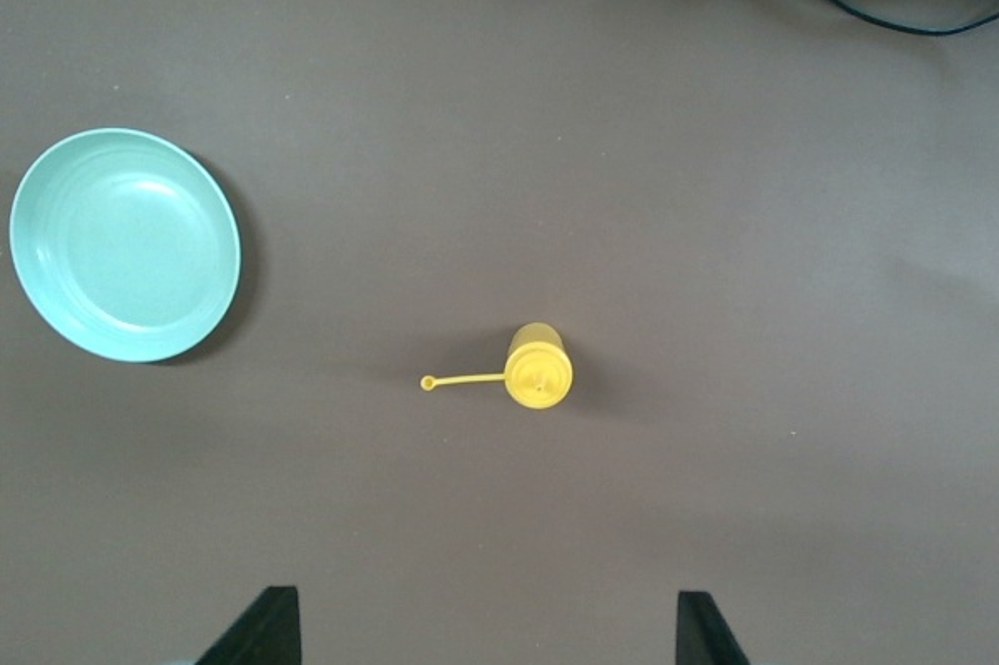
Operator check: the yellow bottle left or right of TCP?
right
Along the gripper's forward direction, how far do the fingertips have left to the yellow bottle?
282 mm
